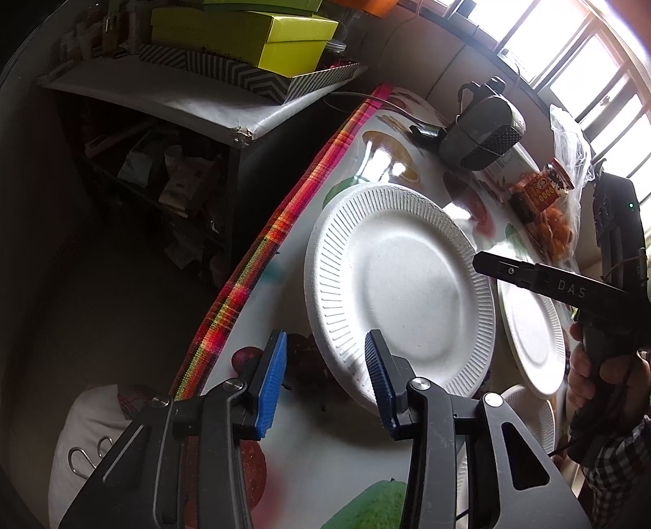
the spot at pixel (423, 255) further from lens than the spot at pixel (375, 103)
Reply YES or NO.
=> NO.
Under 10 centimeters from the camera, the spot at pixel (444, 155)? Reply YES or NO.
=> NO.
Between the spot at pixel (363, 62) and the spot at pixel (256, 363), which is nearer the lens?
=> The spot at pixel (256, 363).
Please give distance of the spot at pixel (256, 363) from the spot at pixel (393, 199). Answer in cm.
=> 15.2 centimeters.
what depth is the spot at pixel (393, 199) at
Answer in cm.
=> 18.2 centimeters.
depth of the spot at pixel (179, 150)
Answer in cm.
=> 39.8 centimeters.
